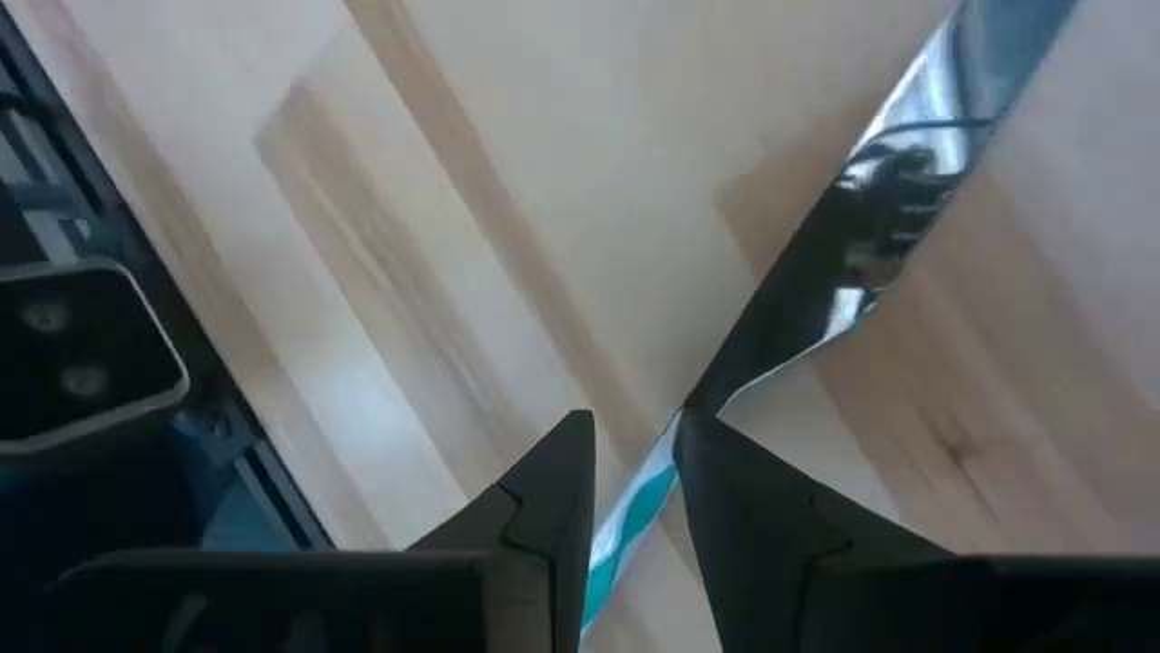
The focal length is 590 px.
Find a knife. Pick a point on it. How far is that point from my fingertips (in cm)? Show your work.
Where the fingertips would meet: pixel (638, 430), depth ≈ 10.9 cm
Knife: pixel (912, 160), depth ≈ 9.1 cm
Forward = object depth - fingertip depth = 9.1 - 10.9 = -1.8 cm
Right of the fingertips ≈ 4.1 cm
Down from the fingertips ≈ -4.5 cm
Total distance = √(forward² + right² + down²) = √((-1.8)² + 4.1² + (-4.5)²) = 6.3 cm
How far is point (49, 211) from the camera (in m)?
0.168
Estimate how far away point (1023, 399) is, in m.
0.095
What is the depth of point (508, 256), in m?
0.126
